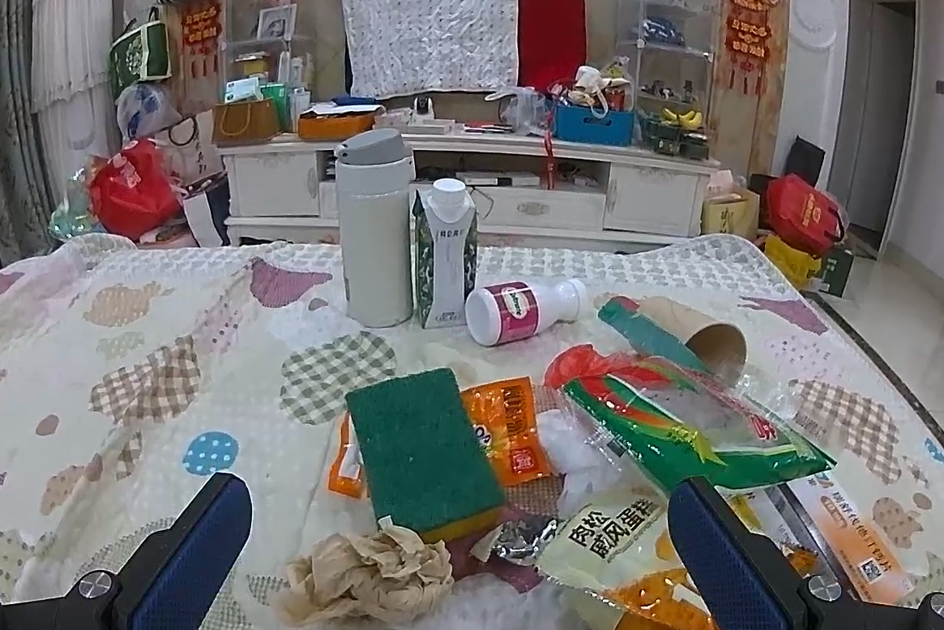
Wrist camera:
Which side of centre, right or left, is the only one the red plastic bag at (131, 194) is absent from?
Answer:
right
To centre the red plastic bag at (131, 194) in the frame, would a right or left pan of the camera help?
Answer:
left
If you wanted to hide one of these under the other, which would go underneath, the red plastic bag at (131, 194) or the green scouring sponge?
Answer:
the green scouring sponge
